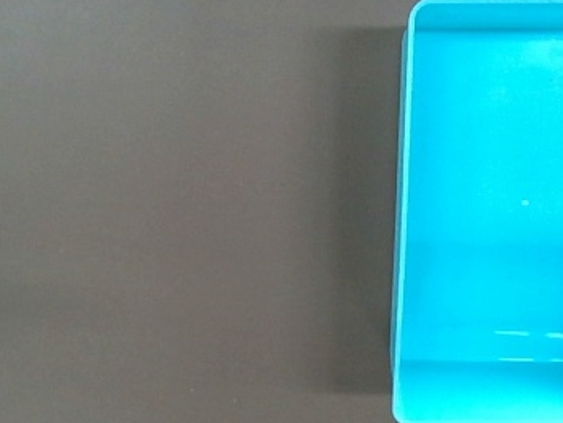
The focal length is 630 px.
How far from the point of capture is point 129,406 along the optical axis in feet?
1.987

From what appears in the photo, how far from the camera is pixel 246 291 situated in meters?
0.577

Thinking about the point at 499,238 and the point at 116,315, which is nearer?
the point at 499,238

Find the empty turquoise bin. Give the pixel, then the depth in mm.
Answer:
(537,221), 547 mm

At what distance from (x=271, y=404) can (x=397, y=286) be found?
0.196m

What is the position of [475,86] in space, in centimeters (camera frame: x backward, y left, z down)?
(-52.9, -16.3, -10.5)

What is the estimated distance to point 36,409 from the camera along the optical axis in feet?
2.007

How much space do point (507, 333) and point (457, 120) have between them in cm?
20.1

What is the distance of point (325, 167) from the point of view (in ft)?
1.807

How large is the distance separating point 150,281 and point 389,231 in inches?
8.83

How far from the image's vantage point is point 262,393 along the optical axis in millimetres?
596

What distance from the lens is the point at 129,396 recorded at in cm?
60.4

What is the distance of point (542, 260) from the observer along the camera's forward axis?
55.3cm

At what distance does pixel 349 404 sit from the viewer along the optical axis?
1.946ft

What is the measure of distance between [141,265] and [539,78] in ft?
1.264

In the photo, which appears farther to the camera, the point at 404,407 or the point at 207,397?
the point at 207,397

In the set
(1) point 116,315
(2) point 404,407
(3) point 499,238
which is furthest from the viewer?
(1) point 116,315

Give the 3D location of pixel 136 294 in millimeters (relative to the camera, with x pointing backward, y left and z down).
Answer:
(-583, 136, 78)
